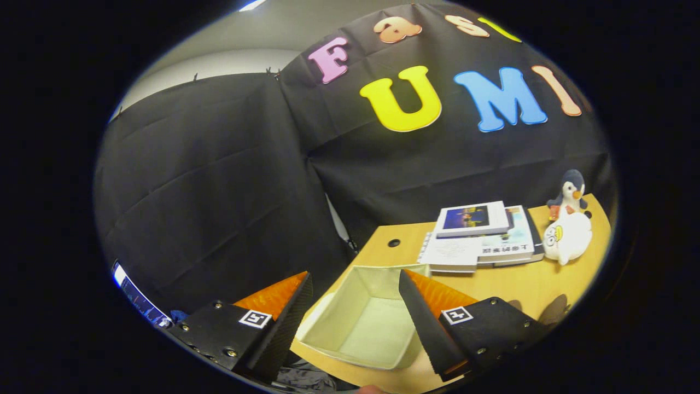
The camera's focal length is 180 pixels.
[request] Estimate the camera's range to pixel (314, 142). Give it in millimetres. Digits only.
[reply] 932
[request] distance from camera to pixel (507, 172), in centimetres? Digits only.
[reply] 51.9
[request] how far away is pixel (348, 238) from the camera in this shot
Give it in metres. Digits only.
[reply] 1.188
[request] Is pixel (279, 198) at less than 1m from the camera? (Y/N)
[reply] Y
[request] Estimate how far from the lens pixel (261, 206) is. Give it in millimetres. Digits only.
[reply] 736
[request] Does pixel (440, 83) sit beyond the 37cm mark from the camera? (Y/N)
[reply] Y
